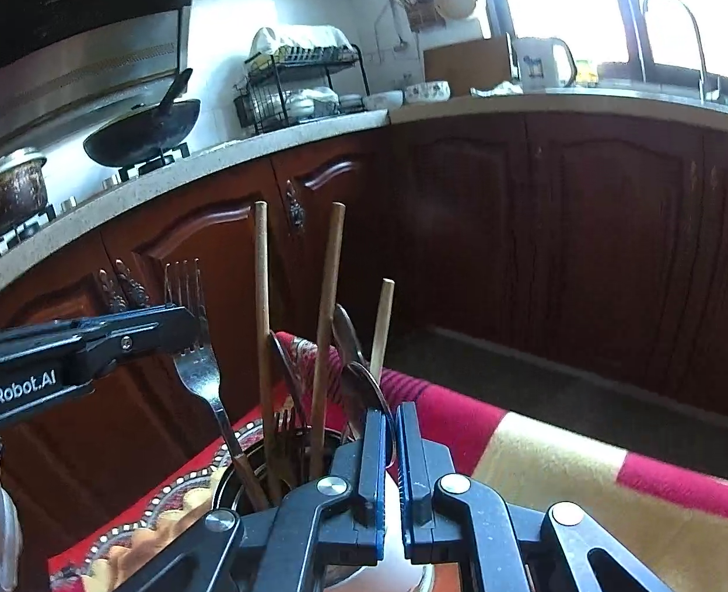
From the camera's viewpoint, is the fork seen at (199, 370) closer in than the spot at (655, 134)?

Yes

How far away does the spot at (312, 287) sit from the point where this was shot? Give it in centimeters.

90.7 cm

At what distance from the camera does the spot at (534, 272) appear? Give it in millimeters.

863 mm

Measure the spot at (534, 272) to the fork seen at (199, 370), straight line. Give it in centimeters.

88.3 cm

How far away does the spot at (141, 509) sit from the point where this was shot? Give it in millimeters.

279 mm

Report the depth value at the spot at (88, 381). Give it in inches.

3.5 in

